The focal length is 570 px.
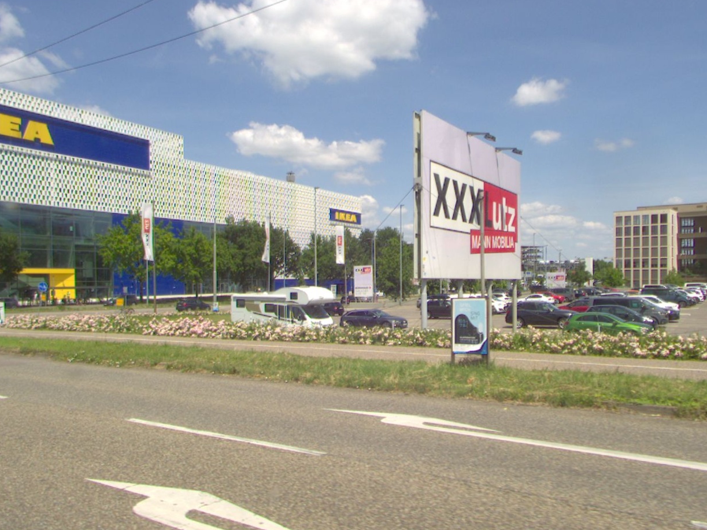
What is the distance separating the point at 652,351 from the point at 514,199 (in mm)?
9874

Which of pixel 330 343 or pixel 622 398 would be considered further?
pixel 330 343

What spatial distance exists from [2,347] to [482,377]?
45.7ft

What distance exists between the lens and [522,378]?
27.1 ft

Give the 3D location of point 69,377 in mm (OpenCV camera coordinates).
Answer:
(-5271, 2021, 10540)

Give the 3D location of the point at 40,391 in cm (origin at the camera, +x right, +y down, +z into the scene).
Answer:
(-496, 193, 898)

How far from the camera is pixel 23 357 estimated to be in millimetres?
14143

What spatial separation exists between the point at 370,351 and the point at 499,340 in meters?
3.11

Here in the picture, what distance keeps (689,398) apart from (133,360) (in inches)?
419

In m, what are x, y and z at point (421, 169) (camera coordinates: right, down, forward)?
(1.82, -2.47, 15.25)

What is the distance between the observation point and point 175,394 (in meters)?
8.60

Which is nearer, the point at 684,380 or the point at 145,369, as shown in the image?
the point at 684,380

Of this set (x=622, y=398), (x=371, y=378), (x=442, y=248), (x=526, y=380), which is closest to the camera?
(x=622, y=398)

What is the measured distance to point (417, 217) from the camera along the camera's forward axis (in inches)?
594

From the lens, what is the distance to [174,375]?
10.7 m

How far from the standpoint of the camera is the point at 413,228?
14.8 metres

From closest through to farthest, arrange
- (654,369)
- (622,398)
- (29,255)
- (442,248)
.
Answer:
1. (622,398)
2. (654,369)
3. (442,248)
4. (29,255)

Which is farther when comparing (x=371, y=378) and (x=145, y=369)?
(x=145, y=369)

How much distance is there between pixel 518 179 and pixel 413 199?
26.1 ft

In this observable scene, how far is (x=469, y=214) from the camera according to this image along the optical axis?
677 inches

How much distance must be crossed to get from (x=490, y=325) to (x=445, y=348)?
5.09 m

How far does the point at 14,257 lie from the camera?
2846 inches

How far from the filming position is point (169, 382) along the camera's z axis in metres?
9.82
